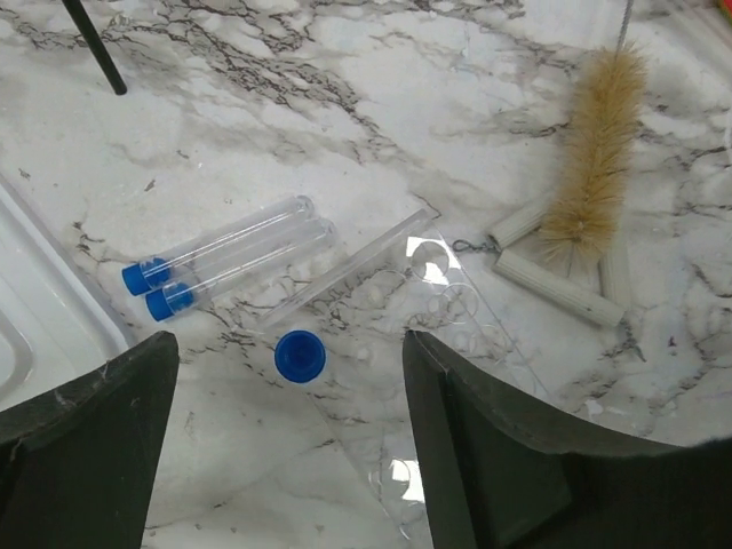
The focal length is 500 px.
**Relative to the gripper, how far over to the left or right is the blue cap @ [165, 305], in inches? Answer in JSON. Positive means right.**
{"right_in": -2.1}

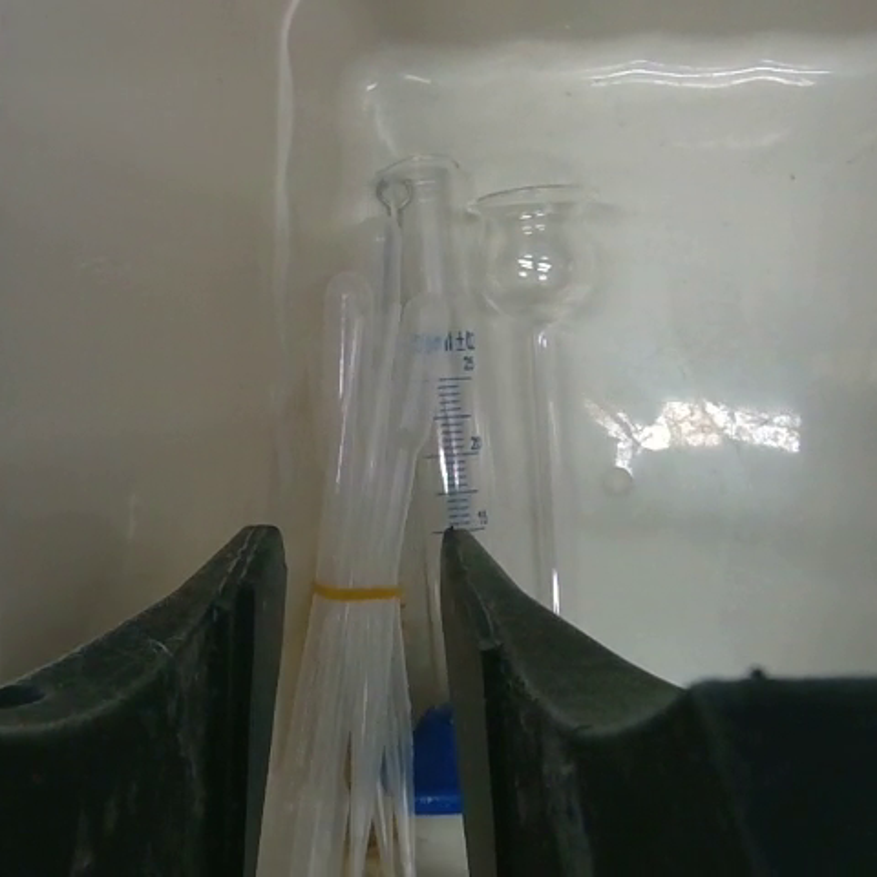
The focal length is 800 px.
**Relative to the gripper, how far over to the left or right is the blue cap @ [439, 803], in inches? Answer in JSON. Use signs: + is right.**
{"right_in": 0.7}

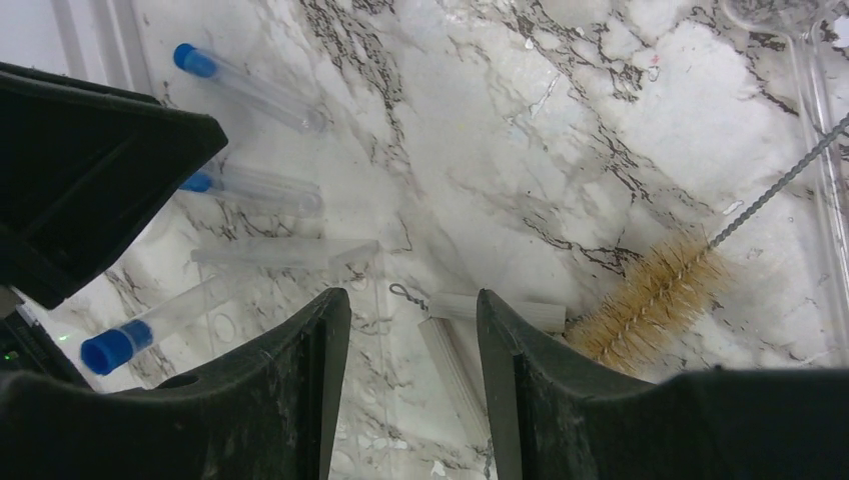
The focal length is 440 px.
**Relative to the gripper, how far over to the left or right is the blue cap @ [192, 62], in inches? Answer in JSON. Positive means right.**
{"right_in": -4.2}

